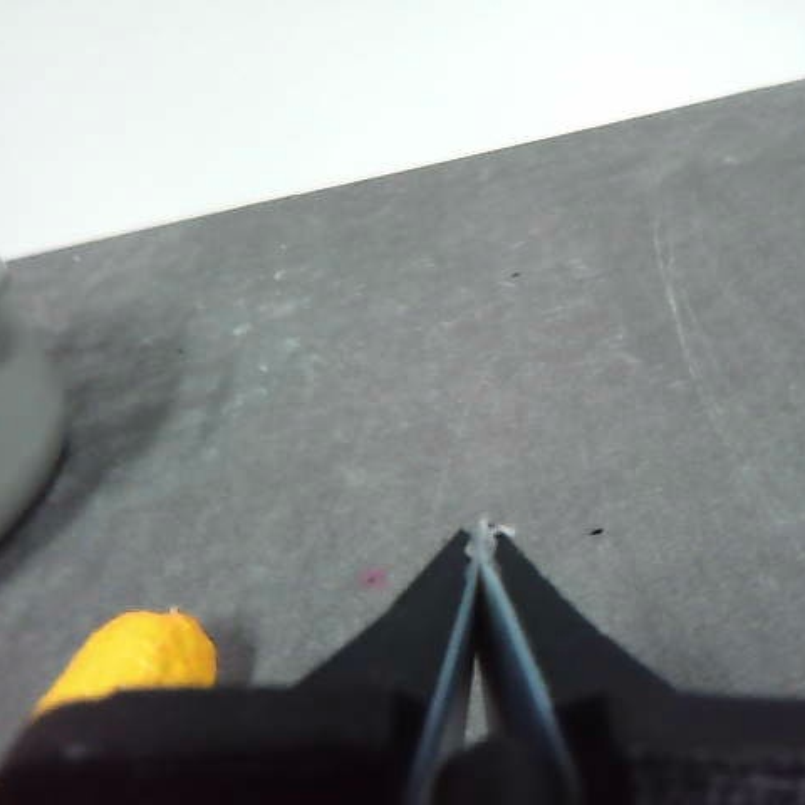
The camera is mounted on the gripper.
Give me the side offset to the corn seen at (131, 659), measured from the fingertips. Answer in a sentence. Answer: That's 10.7 cm to the left.
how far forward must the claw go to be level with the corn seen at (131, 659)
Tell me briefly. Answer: 7.0 cm ahead.
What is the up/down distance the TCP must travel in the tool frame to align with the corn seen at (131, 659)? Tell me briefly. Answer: 8.3 cm down in the wrist view.
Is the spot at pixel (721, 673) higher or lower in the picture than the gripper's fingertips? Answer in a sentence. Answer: In the picture, the spot at pixel (721, 673) appears lower than the gripper's fingertips.
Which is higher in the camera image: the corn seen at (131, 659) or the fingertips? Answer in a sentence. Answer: The fingertips are higher in the camera image.
